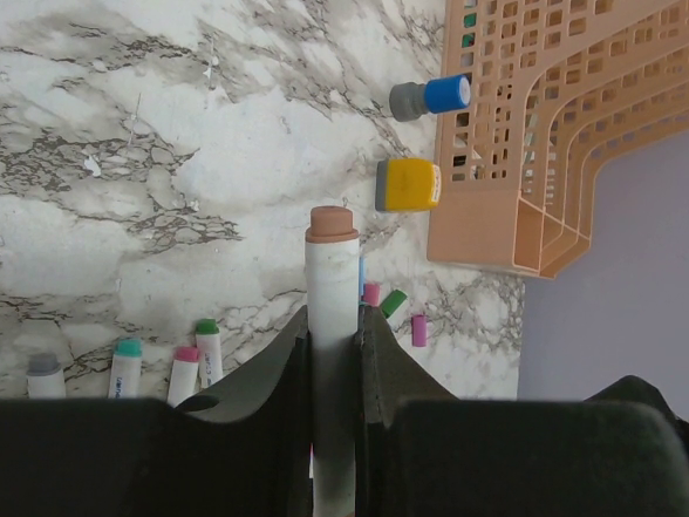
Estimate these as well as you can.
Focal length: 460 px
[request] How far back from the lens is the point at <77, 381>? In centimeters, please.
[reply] 21.5 centimeters
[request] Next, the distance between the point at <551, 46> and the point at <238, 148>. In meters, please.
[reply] 0.308 meters
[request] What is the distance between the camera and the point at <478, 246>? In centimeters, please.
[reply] 42.7 centimeters
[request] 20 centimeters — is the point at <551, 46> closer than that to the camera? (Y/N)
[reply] N
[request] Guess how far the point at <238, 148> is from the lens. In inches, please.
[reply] 11.0 inches
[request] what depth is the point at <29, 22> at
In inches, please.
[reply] 7.7 inches
